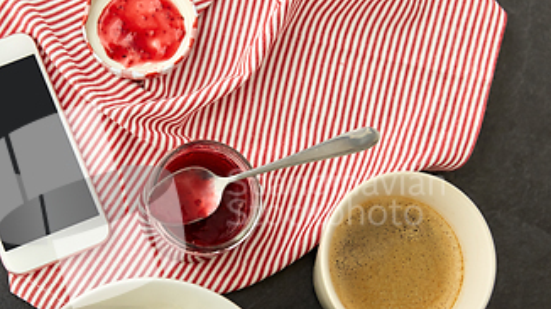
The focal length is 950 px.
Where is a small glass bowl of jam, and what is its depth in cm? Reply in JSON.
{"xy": [229, 208], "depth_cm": 55.5}
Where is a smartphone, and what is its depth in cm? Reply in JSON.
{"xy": [19, 154], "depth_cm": 56.5}
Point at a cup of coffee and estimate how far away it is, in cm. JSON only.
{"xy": [411, 271], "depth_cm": 53.8}
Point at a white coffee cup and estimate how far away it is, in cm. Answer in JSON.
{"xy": [470, 296], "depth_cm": 51.9}
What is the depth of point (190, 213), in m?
0.547
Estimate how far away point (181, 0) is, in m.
0.576
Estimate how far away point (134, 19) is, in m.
0.571
